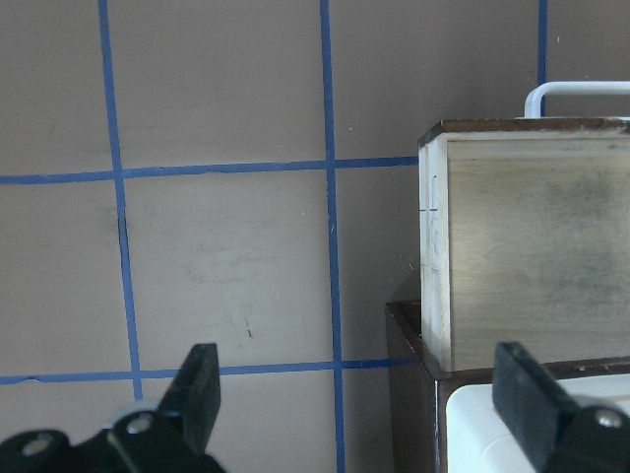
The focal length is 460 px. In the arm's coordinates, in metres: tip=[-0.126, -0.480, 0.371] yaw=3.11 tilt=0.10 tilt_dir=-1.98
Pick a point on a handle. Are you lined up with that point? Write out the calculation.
Handle: pixel (589, 88)
Going straight down, the gripper lands at: (328, 233)
Offset right in the picture: about 0.208 m
Offset up in the picture: about 0.131 m
Picture right, in the arm's axes = (cos(yaw), sin(yaw)) = (cos(3.11), sin(3.11)) = (-1.000, 0.032)
Picture up, in the arm's axes = (-sin(yaw), cos(yaw)) = (-0.032, -1.000)
Move = offset right * picture right + offset up * picture up = 0.208 * (-1.000, 0.032) + 0.131 * (-0.032, -1.000) = (-0.212, -0.124) m
New position = tip + move = (-0.126, -0.480) + (-0.212, -0.124) = (-0.338, -0.604) m
Length of the move = sqrt((-0.212)^2 + (-0.124)^2) = 0.246 m
Lined up (within 0.02 m)? 0.246 >= 0.02, so no
